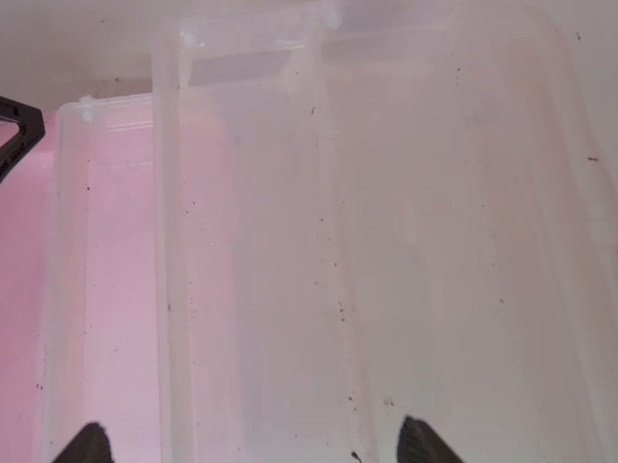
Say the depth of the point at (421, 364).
Along the camera's viewing axis, the point at (421, 364) is 287 millimetres out.
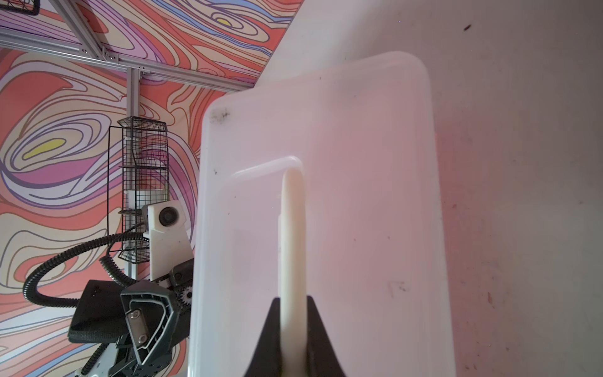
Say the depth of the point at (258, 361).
Along the camera's viewing axis, the point at (258, 361) is 60 millimetres out.
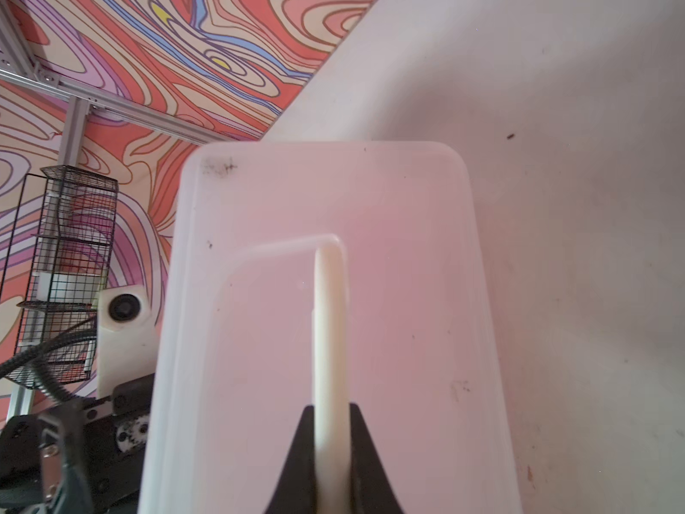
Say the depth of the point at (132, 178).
Along the camera's viewing axis, the point at (132, 178) is 668 millimetres out.
